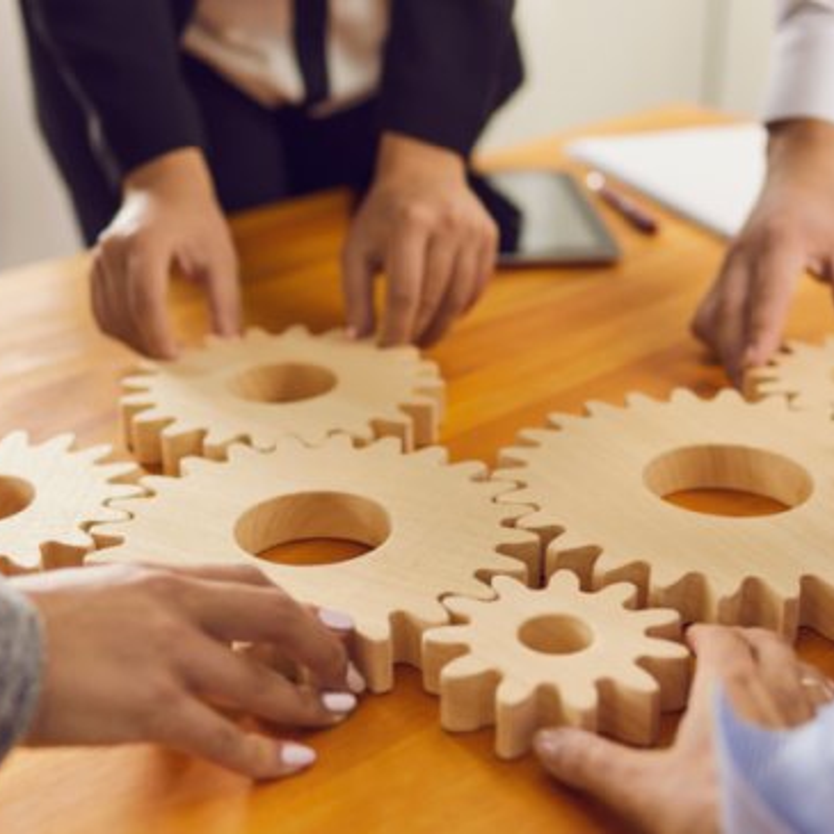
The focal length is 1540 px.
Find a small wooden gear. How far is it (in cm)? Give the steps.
Pixel: (341, 503)
Endpoints: (117, 503), (538, 558)
Size in pixels = sqrt((538 - 117)**2 + (558 - 503)**2) = 425 px
True size ~ 19.5 cm
Distance = focal length * true size / size in pixels = 1540 * 19.5 / 425 = 70.7 cm
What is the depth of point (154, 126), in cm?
95.2
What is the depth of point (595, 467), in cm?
74.7
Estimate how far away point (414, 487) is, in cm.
72.8
